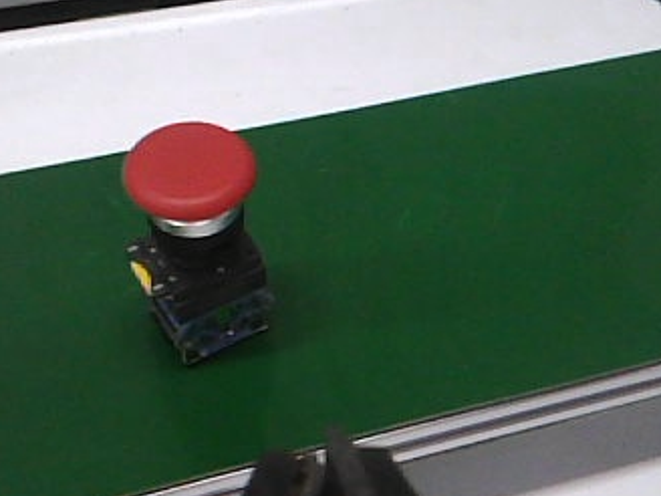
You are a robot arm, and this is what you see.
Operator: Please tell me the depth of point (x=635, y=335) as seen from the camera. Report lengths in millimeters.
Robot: About 337 mm.
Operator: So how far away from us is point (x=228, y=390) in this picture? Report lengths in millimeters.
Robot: About 321 mm.
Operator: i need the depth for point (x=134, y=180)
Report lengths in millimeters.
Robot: About 277 mm.
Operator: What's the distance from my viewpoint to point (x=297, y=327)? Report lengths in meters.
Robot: About 0.337 m.
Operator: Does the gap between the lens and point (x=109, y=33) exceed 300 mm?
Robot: Yes.
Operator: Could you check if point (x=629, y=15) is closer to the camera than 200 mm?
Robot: No.
